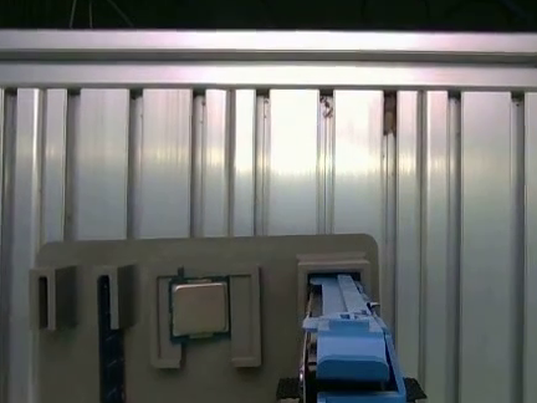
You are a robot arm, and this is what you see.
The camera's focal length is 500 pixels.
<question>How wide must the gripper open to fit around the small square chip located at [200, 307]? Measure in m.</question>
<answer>0.032</answer>
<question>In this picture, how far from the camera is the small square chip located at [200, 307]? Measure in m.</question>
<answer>0.288</answer>
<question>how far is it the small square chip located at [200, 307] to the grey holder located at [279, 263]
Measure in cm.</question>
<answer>5.3</answer>
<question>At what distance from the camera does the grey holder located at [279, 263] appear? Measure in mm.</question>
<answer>298</answer>
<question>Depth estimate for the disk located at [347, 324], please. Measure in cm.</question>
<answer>14.1</answer>
